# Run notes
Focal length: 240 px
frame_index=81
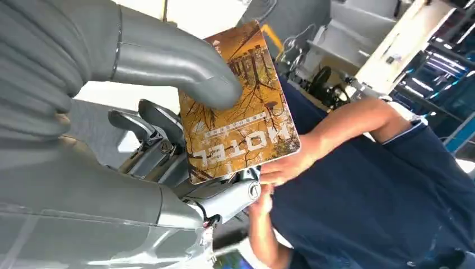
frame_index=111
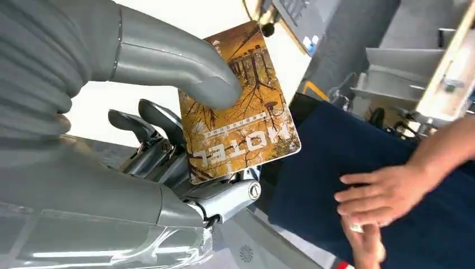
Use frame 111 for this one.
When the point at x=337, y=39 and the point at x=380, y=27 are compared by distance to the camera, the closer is the point at x=337, y=39.
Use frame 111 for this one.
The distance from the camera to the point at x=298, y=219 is 600 millimetres.
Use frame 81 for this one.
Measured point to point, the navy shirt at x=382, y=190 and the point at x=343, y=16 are 2687 millimetres apart.
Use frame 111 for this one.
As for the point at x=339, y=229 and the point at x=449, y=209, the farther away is the point at x=339, y=229.
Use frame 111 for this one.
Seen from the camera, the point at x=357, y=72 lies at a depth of 2743 millimetres.
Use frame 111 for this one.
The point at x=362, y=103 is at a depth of 2860 millimetres.
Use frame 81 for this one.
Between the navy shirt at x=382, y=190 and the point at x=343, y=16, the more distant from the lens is the point at x=343, y=16.
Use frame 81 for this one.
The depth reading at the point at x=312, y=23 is 2567 millimetres.
